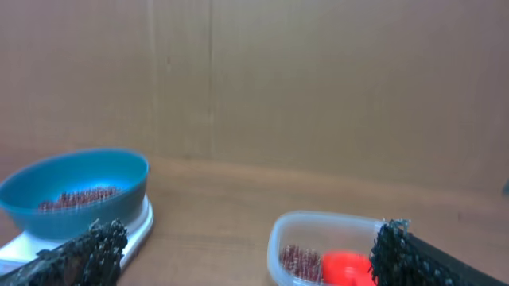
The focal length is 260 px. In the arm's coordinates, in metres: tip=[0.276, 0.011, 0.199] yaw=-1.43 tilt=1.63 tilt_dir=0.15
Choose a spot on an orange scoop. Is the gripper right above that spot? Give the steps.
Orange scoop: pixel (345, 264)
Where the gripper would land: below the image
Offset right in the image ≈ 0.115 m
Offset up in the image ≈ 0.149 m
Image right, in the arm's axes = (cos(yaw), sin(yaw)) = (cos(-1.43), sin(-1.43)) = (0.140, -0.990)
Image up, in the arm's axes = (-sin(yaw), cos(yaw)) = (0.990, 0.140)
Move = offset right · image right + offset up · image up = 0.115 · (0.140, -0.990) + 0.149 · (0.990, 0.140) = (0.164, -0.093) m
Target = tip + move = (0.276, 0.011) + (0.164, -0.093) = (0.440, -0.082) m
Distance to move = √(0.164² + (-0.093)²) = 0.189 m
Lined up (within 0.02 m)? 0.189 ≥ 0.02, so no
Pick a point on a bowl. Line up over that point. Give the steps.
Bowl: pixel (106, 167)
Where the gripper would land: below the image
Offset right in the image ≈ -0.233 m
Offset up in the image ≈ 0.296 m
Image right, in the arm's axes = (cos(yaw), sin(yaw)) = (cos(-1.43), sin(-1.43)) = (0.140, -0.990)
Image up, in the arm's axes = (-sin(yaw), cos(yaw)) = (0.990, 0.140)
Move = offset right · image right + offset up · image up = -0.233 · (0.140, -0.990) + 0.296 · (0.990, 0.140) = (0.260, 0.272) m
Target = tip + move = (0.276, 0.011) + (0.260, 0.272) = (0.536, 0.283) m
Distance to move = √(0.260² + 0.272²) = 0.376 m
Lined up before the move (within 0.02 m)? 0.376 ≥ 0.02, so no
